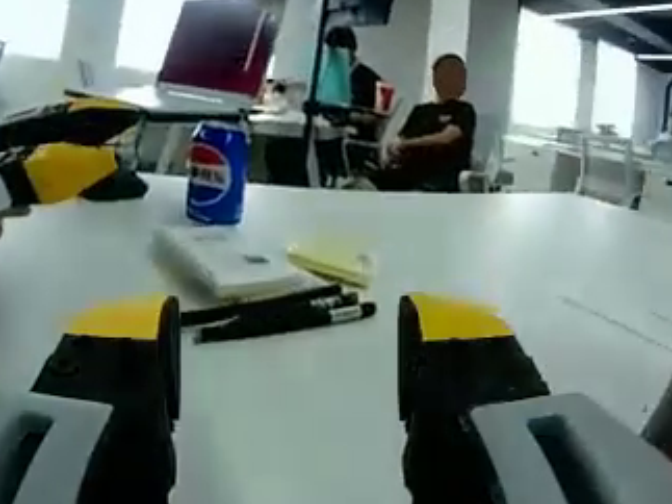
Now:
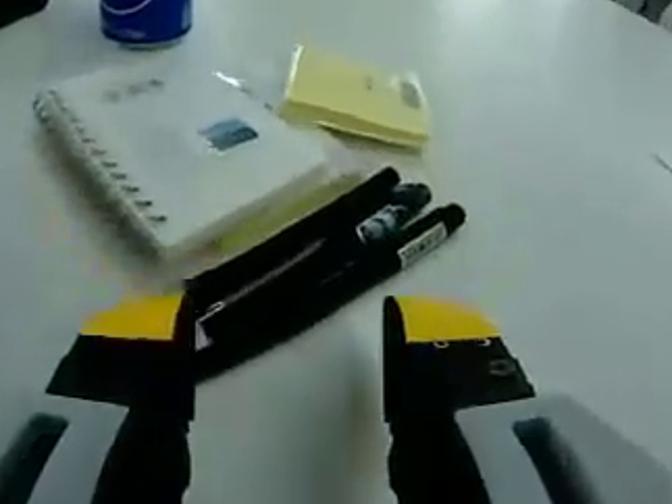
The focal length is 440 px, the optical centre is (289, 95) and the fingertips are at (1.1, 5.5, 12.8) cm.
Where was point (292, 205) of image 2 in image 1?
[282, 289]
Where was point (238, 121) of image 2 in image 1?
[261, 256]
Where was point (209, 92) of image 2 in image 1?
[249, 244]
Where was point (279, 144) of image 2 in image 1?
[281, 266]
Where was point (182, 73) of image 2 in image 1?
[237, 236]
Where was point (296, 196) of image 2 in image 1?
[285, 286]
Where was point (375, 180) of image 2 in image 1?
[328, 287]
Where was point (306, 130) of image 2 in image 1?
[298, 267]
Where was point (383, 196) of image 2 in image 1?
[330, 293]
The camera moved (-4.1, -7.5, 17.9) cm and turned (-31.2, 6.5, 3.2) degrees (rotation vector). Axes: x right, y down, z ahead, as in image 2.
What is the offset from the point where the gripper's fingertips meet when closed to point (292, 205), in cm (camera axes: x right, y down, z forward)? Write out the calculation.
In image 1: (282, 289)
Lens distortion: too large to triangulate
Depth ≈ 16.2 cm
Right of the camera = (x − centre x) × depth ÷ focal length = (292 − 289) × 16.2 ÷ 440 = 0.1 cm
Down from the camera = (y − centre y) × depth ÷ focal length = (205 − 95) × 16.2 ÷ 440 = 4.0 cm
Offset = (right, down, depth) − fingertips = (0.1, 4.0, 16.2) − (1.1, 5.5, 12.8) = (-1.0, -1.5, 3.4) cm
Is that point where the fingertips would close? no
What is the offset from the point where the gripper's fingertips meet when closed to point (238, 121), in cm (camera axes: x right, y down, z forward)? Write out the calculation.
In image 1: (261, 256)
Lens distortion: too large to triangulate
Depth ≈ 18.7 cm
Right of the camera = (x − centre x) × depth ÷ focal length = (238 − 289) × 18.7 ÷ 440 = -2.2 cm
Down from the camera = (y − centre y) × depth ÷ focal length = (121 − 95) × 18.7 ÷ 440 = 1.1 cm
Offset = (right, down, depth) − fingertips = (-2.2, 1.1, 18.7) − (1.1, 5.5, 12.8) = (-3.3, -4.4, 5.9) cm
Is that point where the fingertips would close? no
